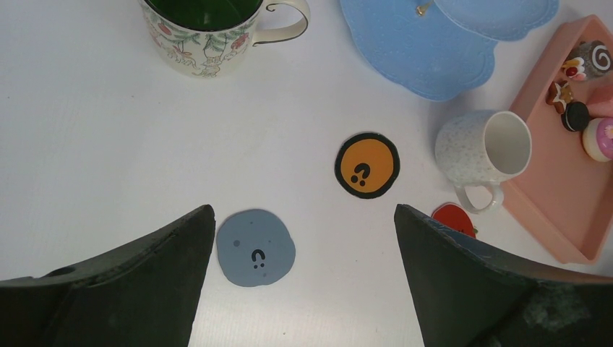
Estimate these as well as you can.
Suppose the cream mug at (483, 140) gets carried past the green mug at (203, 32) to its far side. Would it go left or right across the image?
[A] right
[B] left
Answer: [B] left
Which horizontal direction in the image must a gripper holding the green mug at (203, 32) go to deliver it to the cream mug at (483, 140), right or left?
[A] left
[B] right
Answer: [B] right
